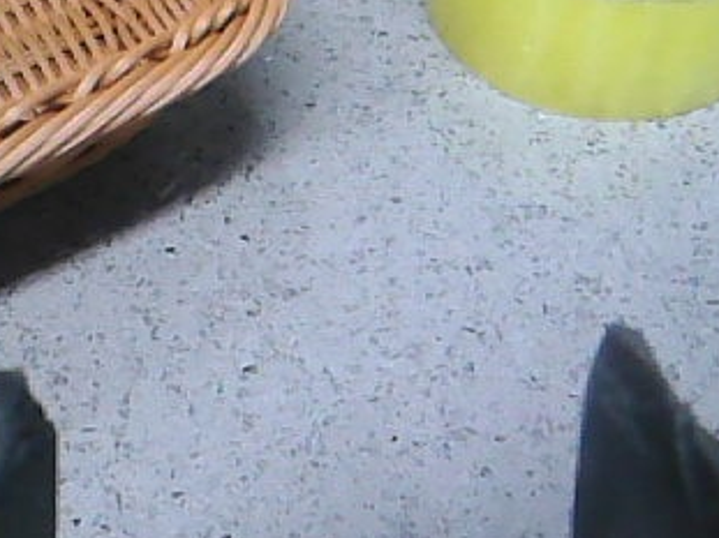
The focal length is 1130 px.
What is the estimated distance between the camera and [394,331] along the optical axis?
11.23 inches

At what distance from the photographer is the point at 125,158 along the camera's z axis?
1.018 ft

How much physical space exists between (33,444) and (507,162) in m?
0.222

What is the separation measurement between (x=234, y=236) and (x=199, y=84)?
0.061 metres

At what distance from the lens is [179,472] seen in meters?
0.268

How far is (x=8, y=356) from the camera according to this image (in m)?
0.282

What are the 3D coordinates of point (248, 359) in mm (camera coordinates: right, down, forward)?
(-28, 22, 282)

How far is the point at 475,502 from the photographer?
0.866 feet

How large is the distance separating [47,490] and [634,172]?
0.229m

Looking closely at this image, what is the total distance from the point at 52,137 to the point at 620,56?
14.7cm

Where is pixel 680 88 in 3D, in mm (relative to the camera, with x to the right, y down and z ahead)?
(87, -49, 307)

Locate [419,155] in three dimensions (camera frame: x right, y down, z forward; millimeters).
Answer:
(17, -31, 312)

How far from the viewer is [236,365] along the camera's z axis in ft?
0.921

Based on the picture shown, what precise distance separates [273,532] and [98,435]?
0.049 meters

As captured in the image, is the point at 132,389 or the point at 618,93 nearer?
the point at 132,389

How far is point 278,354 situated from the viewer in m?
0.282

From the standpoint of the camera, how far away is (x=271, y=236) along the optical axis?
0.980 feet

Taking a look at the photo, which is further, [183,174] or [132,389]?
[183,174]

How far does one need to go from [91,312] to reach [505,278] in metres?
0.106

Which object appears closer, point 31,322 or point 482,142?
point 31,322

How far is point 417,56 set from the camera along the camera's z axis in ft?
1.083
